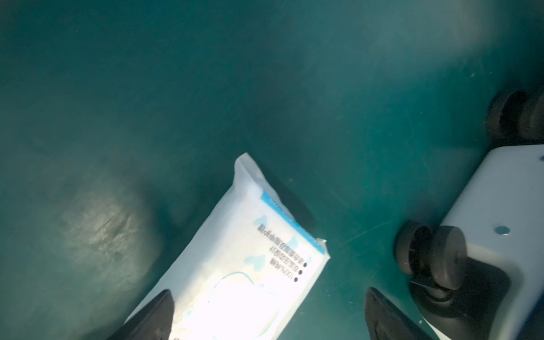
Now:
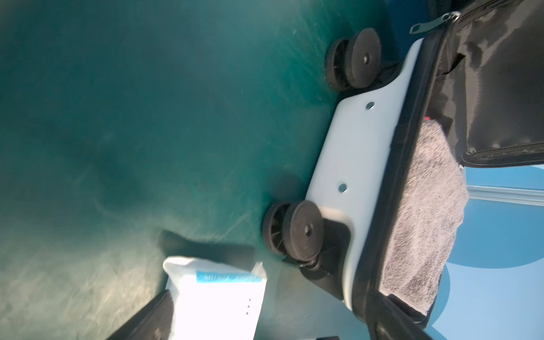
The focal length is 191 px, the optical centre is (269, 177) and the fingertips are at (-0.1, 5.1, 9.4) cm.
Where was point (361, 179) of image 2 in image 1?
[530, 228]
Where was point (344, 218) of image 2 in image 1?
[503, 262]
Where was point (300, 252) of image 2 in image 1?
[448, 276]
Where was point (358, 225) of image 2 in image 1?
[528, 275]
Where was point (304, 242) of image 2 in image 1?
[452, 268]
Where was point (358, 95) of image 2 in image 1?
[528, 145]
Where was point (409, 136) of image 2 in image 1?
out of view
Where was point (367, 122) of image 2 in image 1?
[537, 172]
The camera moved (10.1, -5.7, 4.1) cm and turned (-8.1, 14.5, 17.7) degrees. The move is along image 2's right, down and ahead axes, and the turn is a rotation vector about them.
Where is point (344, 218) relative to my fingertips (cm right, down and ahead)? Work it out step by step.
In image 1: (503, 262)
Lens distortion: small
With the camera's turn undone = (503, 262) rotated by (8.1, -14.5, -17.7) degrees = (413, 167)
Disparity in x = 413 - 344 = 69 px
Pixels from centre = 413 - 269 = 144 px
Depth = (focal length · move right - pixels from centre · move ahead) / disparity = (191 · 10.1 - 144 · 4.1) / 69 = (1929.1 - 590.4) / 69 = 1338.7 / 69 = 19.4 cm
Right of the camera ≈ 7.6 cm
Down from the camera ≈ 3.9 cm
Offset = (right, down, depth) - fingertips = (7.6, 3.9, 19.4) - (-0.1, 5.1, 9.4) = (7.7, -1.2, 10.0) cm
If I closed now, would that point be between the fingertips? no
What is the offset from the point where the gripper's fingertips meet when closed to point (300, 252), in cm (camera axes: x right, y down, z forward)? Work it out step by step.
In image 1: (448, 276)
Lens distortion: small
With the camera's turn undone = (448, 276) rotated by (8.1, -14.5, -17.7) degrees = (382, 191)
Disparity in x = 382 - 300 = 82 px
Pixels from centre = 382 - 269 = 113 px
Depth = (focal length · move right - pixels from centre · move ahead) / disparity = (191 · 10.1 - 113 · 4.1) / 82 = (1929.1 - 463.3) / 82 = 1465.8 / 82 = 17.9 cm
Right of the camera ≈ 2.9 cm
Down from the camera ≈ 6.6 cm
Offset = (right, down, depth) - fingertips = (2.9, 6.6, 17.9) - (-0.1, 5.1, 9.4) = (3.0, 1.5, 8.5) cm
If I closed now, would that point be between the fingertips? no
